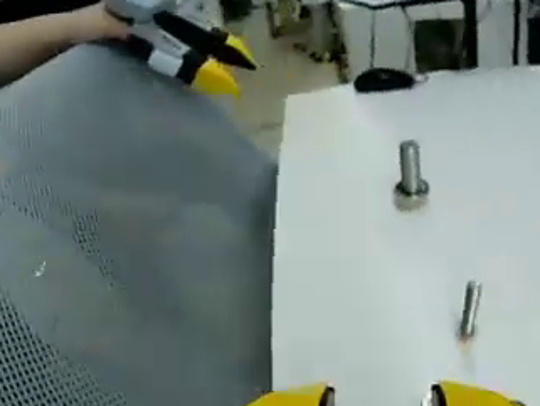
Depth reading at the stud at (x=411, y=172)?
A) 79 cm B) 32 cm C) 50 cm D) 20 cm
B) 32 cm
Estimate the distance between the camera and point (x=535, y=176).
A) 13 cm B) 31 cm C) 8 cm D) 20 cm
B) 31 cm
Estimate depth: the loose bolt at (x=470, y=309).
A) 82 cm B) 19 cm C) 40 cm D) 169 cm
B) 19 cm
From where this photo was taken, how far away is point (x=500, y=307)?
A) 44 cm B) 31 cm C) 22 cm D) 62 cm
C) 22 cm
Which lies at a shorter distance from the camera: point (x=132, y=74) or point (x=465, y=364)?
A) point (x=132, y=74) B) point (x=465, y=364)
B) point (x=465, y=364)
